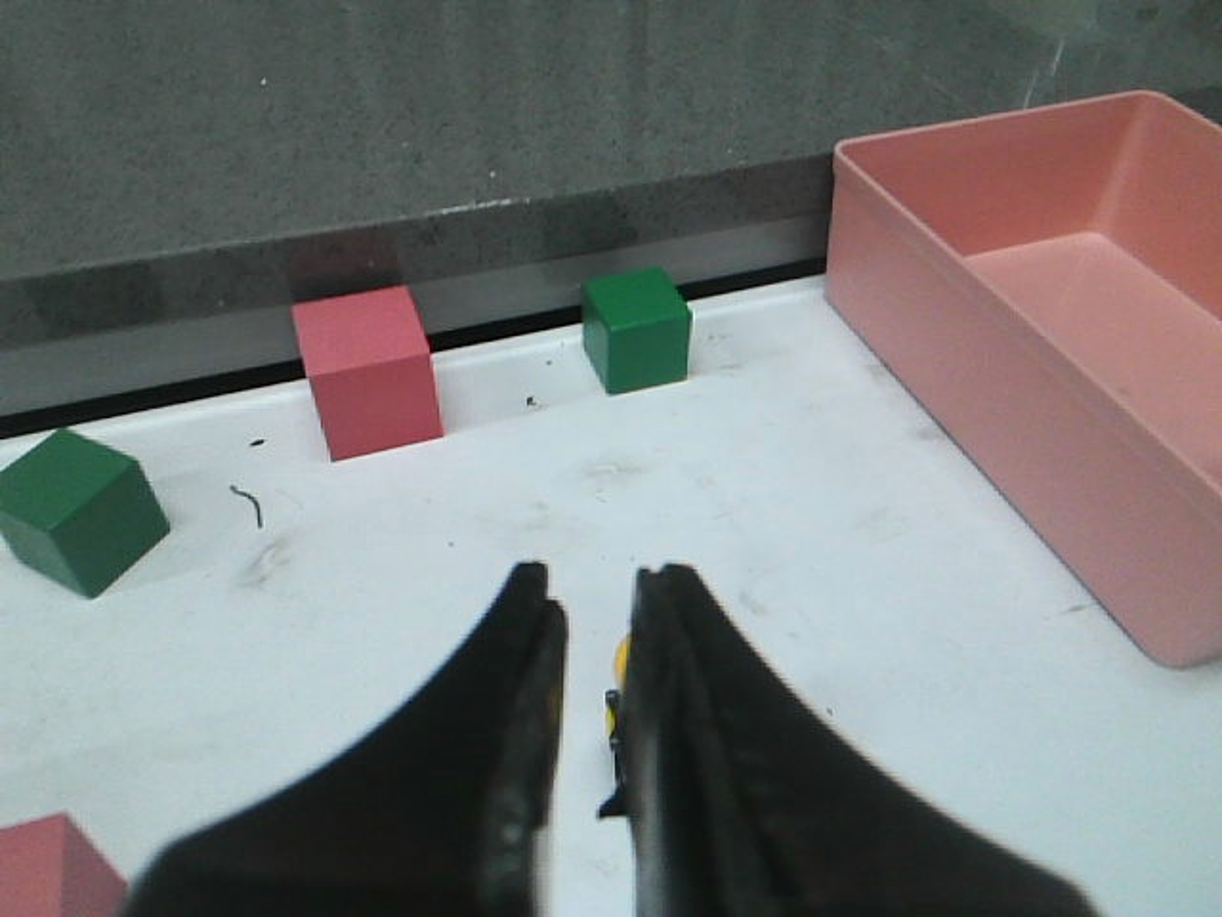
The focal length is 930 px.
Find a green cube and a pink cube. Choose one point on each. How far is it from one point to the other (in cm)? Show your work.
Green cube: pixel (83, 516), depth: about 40.3 cm
Pink cube: pixel (363, 342), depth: about 46.7 cm
Offset across the image: about 13.0 cm
Depth offset = 46.7 - 40.3 = 6.4 cm
Distance = sqrt(offset across the image^2 + depth offset^2) = sqrt(13.0^2 + 6.4^2) = 14.5 cm
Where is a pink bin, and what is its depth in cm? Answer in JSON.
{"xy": [1024, 258], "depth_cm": 63.2}
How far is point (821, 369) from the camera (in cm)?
54.9
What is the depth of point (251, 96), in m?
0.585
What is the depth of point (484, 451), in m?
0.498
